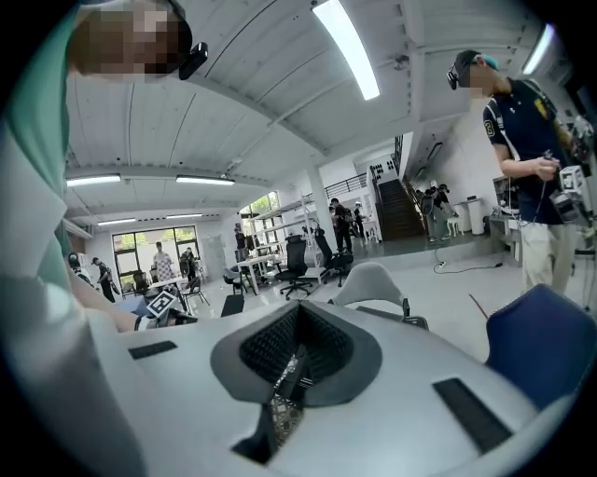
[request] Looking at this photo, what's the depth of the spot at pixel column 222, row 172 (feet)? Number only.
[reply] 9.7
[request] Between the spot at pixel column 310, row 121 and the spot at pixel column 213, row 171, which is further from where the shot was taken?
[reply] spot at pixel column 213, row 171
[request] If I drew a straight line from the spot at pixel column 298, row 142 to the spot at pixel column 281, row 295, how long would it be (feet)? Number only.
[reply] 9.7
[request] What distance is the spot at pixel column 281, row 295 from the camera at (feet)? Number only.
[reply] 8.9
